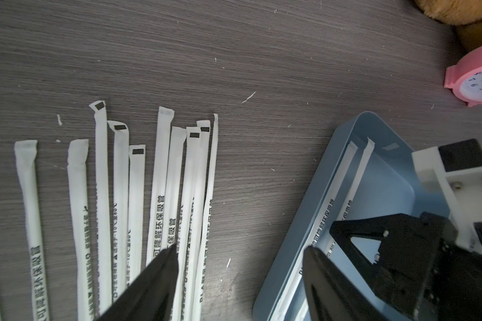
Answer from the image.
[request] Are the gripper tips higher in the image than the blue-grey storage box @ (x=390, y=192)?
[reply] no
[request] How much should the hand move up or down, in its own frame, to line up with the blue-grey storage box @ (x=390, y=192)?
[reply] down: 8.9 cm
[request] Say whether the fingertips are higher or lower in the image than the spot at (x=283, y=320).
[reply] higher
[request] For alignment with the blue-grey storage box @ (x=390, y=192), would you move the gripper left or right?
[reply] right
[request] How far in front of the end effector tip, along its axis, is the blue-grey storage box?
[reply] 16.2 cm
